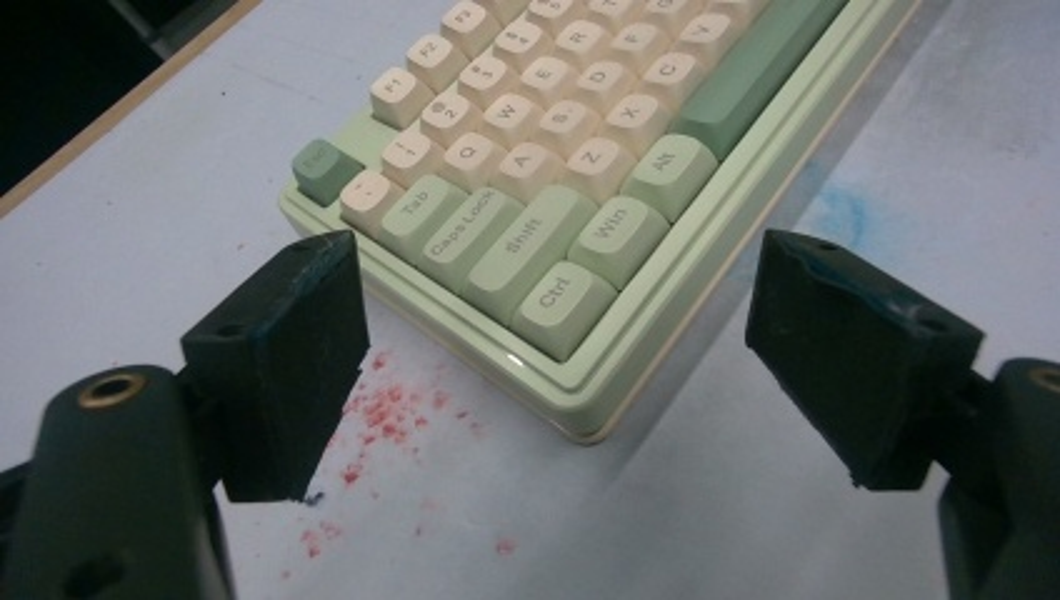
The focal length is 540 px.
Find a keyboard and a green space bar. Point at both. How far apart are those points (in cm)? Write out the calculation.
Keyboard: pixel (553, 171), depth ≈ 15.6 cm
Green space bar: pixel (731, 98), depth ≈ 14.7 cm
Offset across the image ≈ 5.1 cm
Depth offset = 15.6 - 14.7 = 0.9 cm
Straight-line distance = √(offset across the image² + depth offset²) = √(5.1² + 0.9²) = 5.2 cm
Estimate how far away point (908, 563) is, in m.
0.105
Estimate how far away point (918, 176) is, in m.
0.148
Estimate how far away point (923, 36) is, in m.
0.172
